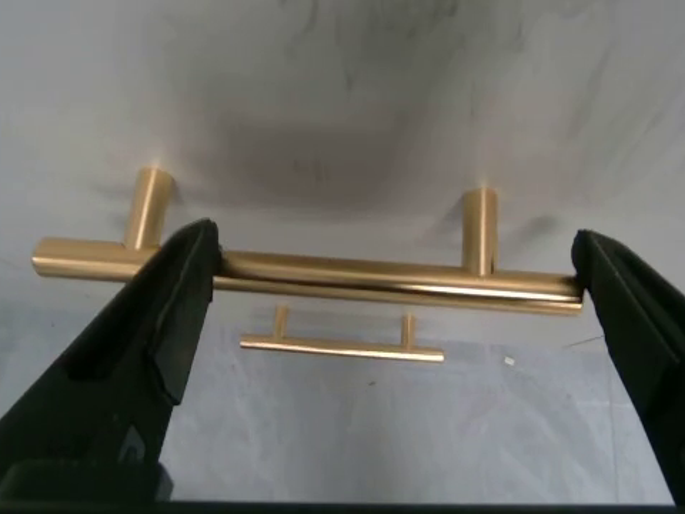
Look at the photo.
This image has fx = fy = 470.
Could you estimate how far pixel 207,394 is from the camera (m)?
0.504 m.
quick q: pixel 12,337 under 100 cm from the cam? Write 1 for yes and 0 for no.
1
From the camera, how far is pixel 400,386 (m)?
0.491 m.
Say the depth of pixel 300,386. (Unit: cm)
49.9 cm.
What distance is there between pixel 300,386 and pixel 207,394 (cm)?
9.9 cm.
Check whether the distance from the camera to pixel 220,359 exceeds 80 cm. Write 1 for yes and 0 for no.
0
